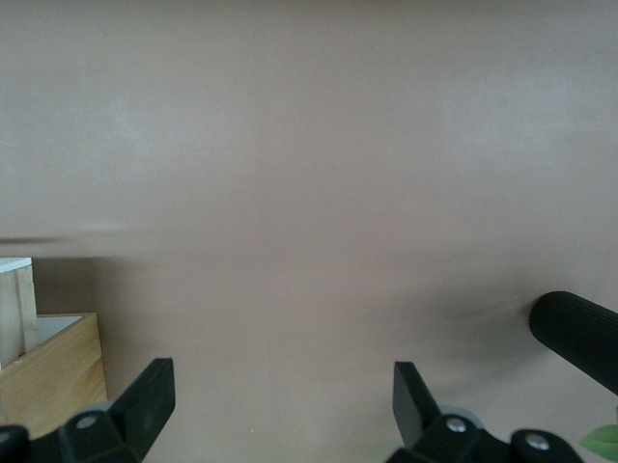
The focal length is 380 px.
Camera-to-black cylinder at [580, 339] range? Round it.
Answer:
19 inches
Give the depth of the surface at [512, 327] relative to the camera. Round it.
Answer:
24 inches
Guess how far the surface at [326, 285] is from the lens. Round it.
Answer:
23 inches
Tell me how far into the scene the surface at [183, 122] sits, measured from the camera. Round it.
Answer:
21 inches
